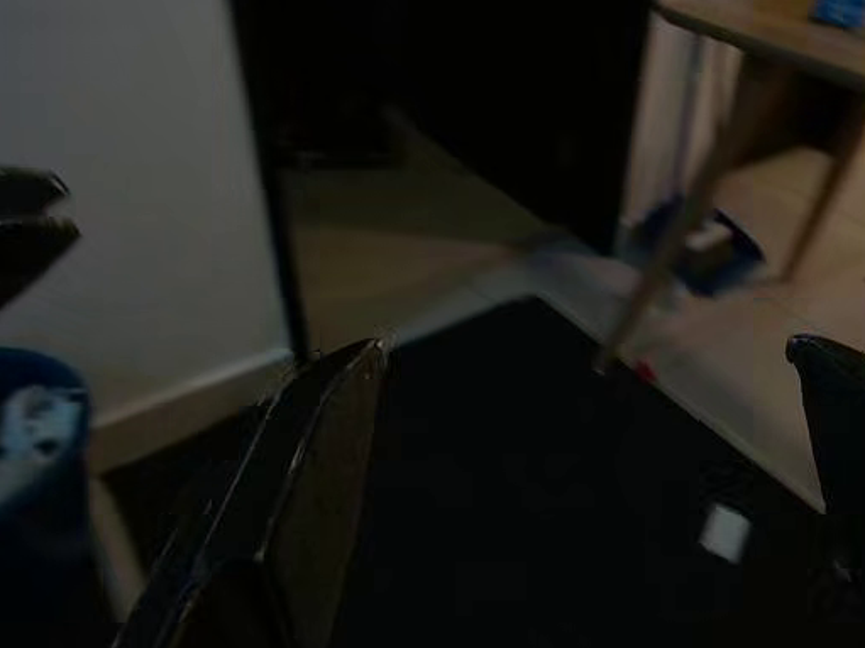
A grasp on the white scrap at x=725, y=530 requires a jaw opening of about six centimetres.
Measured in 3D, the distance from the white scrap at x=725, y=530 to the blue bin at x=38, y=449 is ninety-three centimetres.
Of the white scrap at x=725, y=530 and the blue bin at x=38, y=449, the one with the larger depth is the white scrap.
